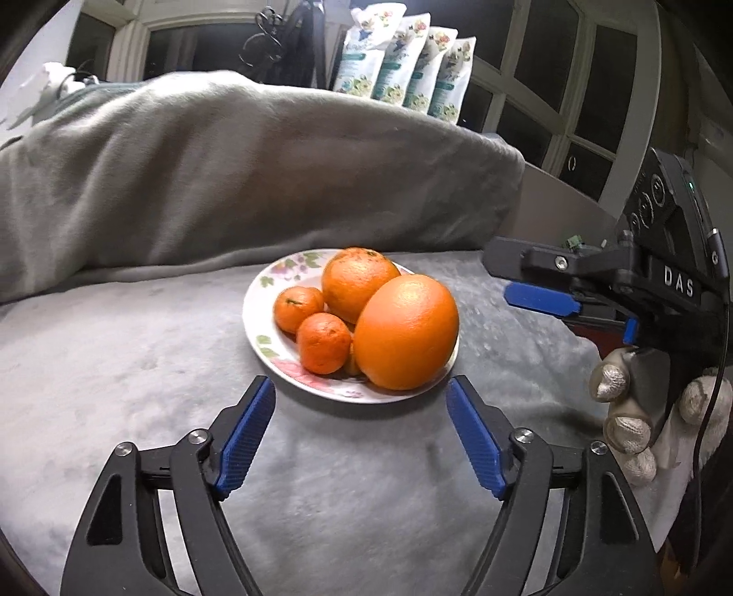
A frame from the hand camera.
Q: what depth is the point at [213, 364] at
I need it in cm. Return JSON.
A: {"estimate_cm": 19.1}
Q: What's the distance to the point at [572, 210] from the camera position, in cm? Return JSON.
A: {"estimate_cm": 53.1}
Q: Need the closer of the point at [489, 300] and the point at [172, 478] to the camera. Return JSON.
A: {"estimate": "point at [172, 478]"}
Q: The point at [313, 396] vs the point at [482, 206], which is nearer the lens? Return JSON.
A: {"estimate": "point at [313, 396]"}
